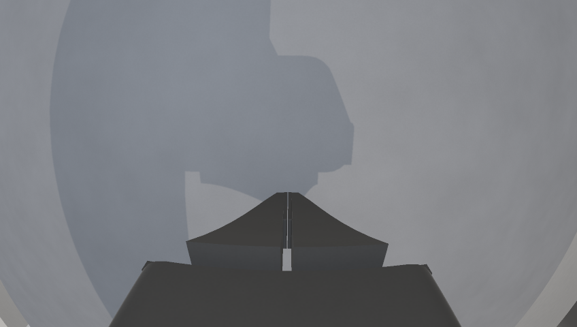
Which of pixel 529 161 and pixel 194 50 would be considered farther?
pixel 529 161

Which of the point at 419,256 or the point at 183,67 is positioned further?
the point at 419,256

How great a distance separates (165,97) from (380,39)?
0.119m

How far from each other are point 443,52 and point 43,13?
0.897 feet

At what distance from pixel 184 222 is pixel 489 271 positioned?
0.879ft

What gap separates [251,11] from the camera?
112 mm

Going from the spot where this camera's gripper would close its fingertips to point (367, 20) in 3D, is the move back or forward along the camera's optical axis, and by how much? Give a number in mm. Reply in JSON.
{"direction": "back", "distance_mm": 24}

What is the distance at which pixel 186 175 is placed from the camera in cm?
14.0

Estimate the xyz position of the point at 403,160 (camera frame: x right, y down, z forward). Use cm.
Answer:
(6.7, -0.2, 13.8)

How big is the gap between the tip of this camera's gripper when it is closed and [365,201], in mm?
47

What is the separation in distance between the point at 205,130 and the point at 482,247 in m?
0.230

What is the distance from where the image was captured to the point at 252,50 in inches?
4.67

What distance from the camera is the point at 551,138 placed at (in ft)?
0.435

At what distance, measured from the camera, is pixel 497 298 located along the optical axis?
19.2 centimetres

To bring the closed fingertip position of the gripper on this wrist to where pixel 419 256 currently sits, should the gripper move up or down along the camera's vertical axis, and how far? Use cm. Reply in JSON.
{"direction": "down", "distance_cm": 4.6}

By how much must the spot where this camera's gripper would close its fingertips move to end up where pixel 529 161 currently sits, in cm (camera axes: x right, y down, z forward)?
(19.4, -2.5, 0.1)

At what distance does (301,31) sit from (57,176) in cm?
20.3

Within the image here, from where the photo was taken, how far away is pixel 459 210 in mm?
150

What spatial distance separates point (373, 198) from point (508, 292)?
0.819 ft

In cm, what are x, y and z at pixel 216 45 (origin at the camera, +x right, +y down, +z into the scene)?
(-3.7, -6.1, 11.7)

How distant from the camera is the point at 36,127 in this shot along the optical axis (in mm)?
127

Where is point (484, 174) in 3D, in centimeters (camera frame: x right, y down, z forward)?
(13.7, 0.8, 14.2)

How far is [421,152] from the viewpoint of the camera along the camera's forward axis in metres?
0.136

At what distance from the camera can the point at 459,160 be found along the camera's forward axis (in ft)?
0.453
